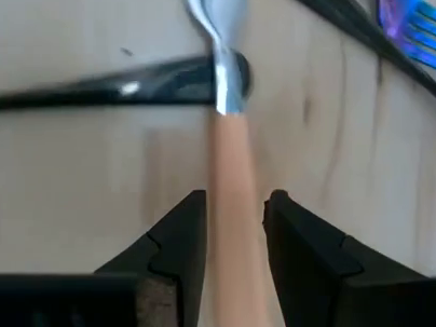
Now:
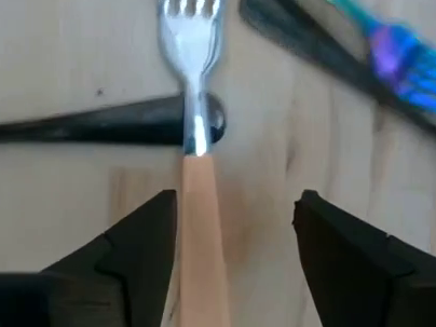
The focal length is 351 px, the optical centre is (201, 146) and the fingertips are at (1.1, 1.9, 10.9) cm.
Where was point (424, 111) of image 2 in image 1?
[417, 63]
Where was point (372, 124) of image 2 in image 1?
[376, 76]
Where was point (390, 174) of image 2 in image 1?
[388, 122]
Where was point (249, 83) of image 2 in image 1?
[272, 40]
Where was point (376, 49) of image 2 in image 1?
[382, 3]
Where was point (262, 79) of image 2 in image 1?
[283, 35]
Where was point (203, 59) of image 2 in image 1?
[229, 18]
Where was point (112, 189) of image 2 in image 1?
[145, 152]
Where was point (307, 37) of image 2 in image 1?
out of view
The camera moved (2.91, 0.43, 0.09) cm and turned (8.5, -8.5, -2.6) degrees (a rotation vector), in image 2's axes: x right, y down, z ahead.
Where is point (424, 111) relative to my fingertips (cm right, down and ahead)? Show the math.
Match in image 1: (417, 63)
Lens distortion: small
Without the rotation = (417, 63) rotated by (-8.5, 8.5, 2.6) degrees = (493, 122)
Parallax in x = 493 - 424 = 69 px
Pixels from centre = 493 - 201 = 292 px
Depth = (focal length · move right - pixels from centre · move ahead) / parallax = (351 · 2.91 - 292 · 0.09) / 69 = (1021.41 - 26.28) / 69 = 995.13 / 69 = 14.4 cm
Right of the camera ≈ 9.3 cm
Down from the camera ≈ -1.4 cm
From the fingertips = (right, down, depth) - fingertips = (9.3, -1.4, 14.4) - (1.1, 1.9, 10.9) = (8.2, -3.3, 3.5) cm
Would the fingertips close on that exact spot? no
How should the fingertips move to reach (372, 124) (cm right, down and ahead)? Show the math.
Match in image 1: (376, 76)
Lens distortion: small
Without the rotation = (376, 76) rotated by (-8.5, 8.5, 2.6) degrees = (445, 135)
Parallax in x = 445 - 372 = 73 px
Pixels from centre = 445 - 201 = 244 px
Depth = (focal length · move right - pixels from centre · move ahead) / parallax = (351 · 2.91 - 244 · 0.09) / 73 = (1021.41 - 21.96) / 73 = 999.45 / 73 = 13.7 cm
Right of the camera = (x - centre x) · depth / focal length = (372 - 201) · 13.7 / 351 = 6.7 cm
Down from the camera = (y - centre y) · depth / focal length = (124 - 146) · 13.7 / 351 = -0.9 cm
From the fingertips = (right, down, depth) - fingertips = (6.7, -0.9, 13.7) - (1.1, 1.9, 10.9) = (5.6, -2.8, 2.8) cm
Would the fingertips close on that exact spot? no
